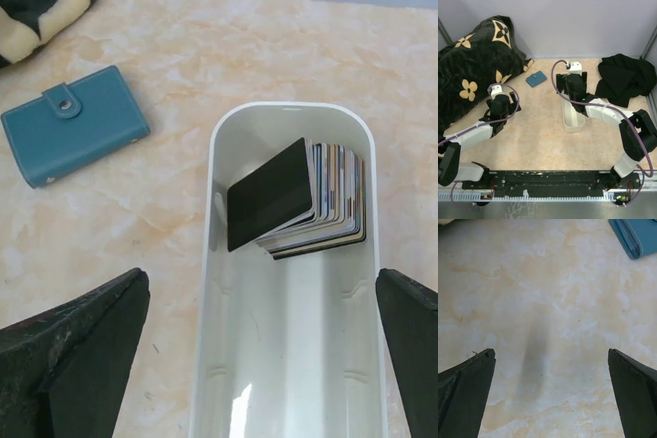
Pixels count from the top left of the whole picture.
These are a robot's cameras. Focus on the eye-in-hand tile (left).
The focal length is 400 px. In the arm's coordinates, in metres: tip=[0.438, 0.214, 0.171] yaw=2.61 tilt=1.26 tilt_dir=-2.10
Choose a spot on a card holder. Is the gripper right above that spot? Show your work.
Card holder: at (75, 123)
Spot straight below the gripper: (271, 328)
Offset right in the picture ~ -0.160 m
Offset up in the picture ~ 0.159 m
Picture right, in the arm's axes = (cos(yaw), sin(yaw)) = (cos(2.61), sin(2.61)) = (-0.862, 0.507)
Picture up, in the arm's axes = (-sin(yaw), cos(yaw)) = (-0.507, -0.862)
Move = offset right * picture right + offset up * picture up = -0.160 * (-0.862, 0.507) + 0.159 * (-0.507, -0.862) = (0.057, -0.218) m
New position = tip + move = (0.438, 0.214) + (0.057, -0.218) = (0.495, -0.004) m
Distance to move = sqrt(0.057**2 + (-0.218)**2) = 0.225 m
Lined up (within 0.02 m)? 0.225 >= 0.02, so no
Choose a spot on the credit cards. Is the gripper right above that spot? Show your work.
Credit cards: at (299, 196)
Spot straight below the gripper: (271, 328)
Offset right in the picture ~ 0.019 m
Offset up in the picture ~ 0.074 m
Picture right, in the arm's axes = (cos(yaw), sin(yaw)) = (cos(2.61), sin(2.61)) = (-0.862, 0.507)
Picture up, in the arm's axes = (-sin(yaw), cos(yaw)) = (-0.507, -0.862)
Move = offset right * picture right + offset up * picture up = 0.019 * (-0.862, 0.507) + 0.074 * (-0.507, -0.862) = (-0.054, -0.054) m
New position = tip + move = (0.438, 0.214) + (-0.054, -0.054) = (0.384, 0.160) m
Distance to move = sqrt((-0.054)**2 + (-0.054)**2) = 0.076 m
Lined up (within 0.02 m)? 0.076 >= 0.02, so no
